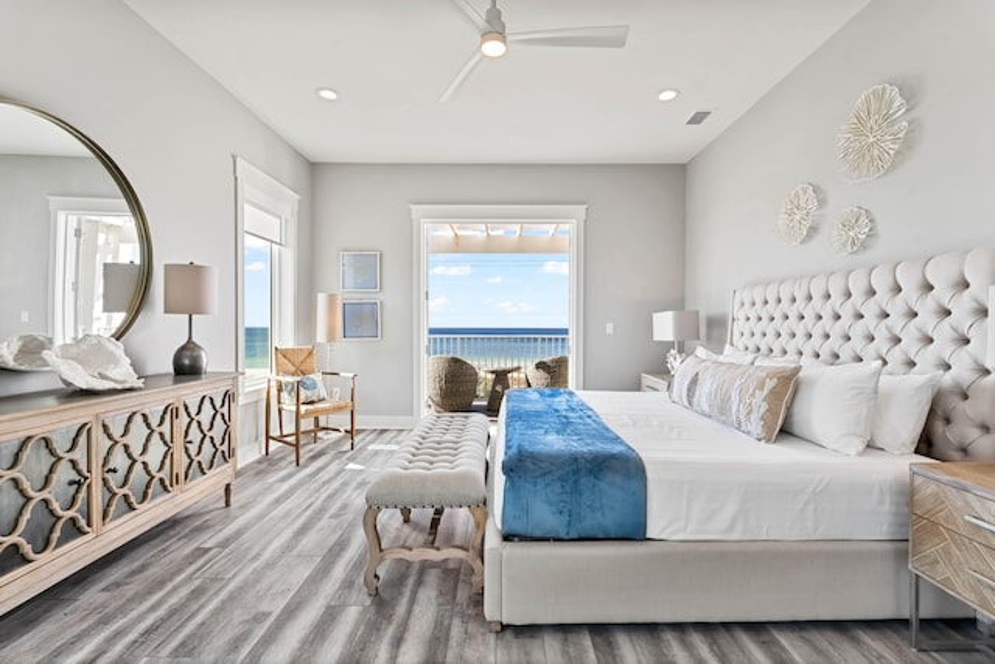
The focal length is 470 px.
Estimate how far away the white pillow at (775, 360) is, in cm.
293.0
